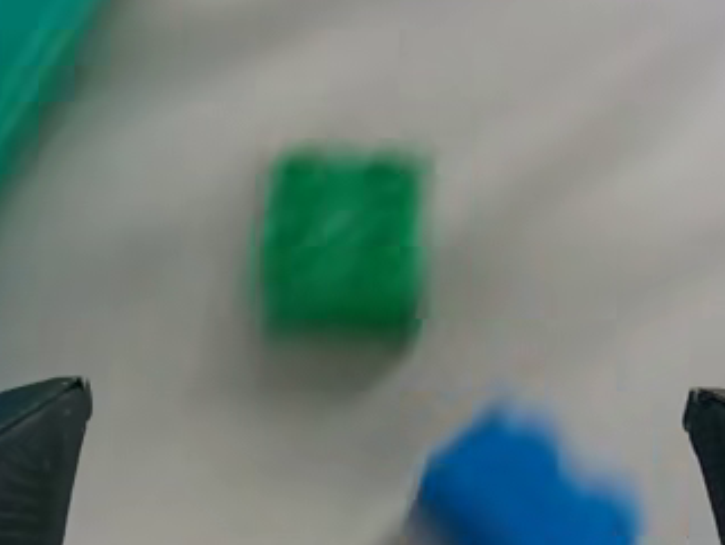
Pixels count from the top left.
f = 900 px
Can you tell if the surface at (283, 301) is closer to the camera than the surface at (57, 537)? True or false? false
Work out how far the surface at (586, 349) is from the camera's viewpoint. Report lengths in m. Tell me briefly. 0.174 m from the camera.
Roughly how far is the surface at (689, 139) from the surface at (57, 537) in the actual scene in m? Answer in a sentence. The distance is about 0.170 m.
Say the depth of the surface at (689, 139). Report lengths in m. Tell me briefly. Roughly 0.208 m from the viewpoint.
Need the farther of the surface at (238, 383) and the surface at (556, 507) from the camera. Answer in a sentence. It would be the surface at (238, 383).
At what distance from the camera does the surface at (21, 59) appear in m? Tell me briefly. 0.198 m.
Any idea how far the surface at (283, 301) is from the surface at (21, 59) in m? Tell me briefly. 0.082 m or so.
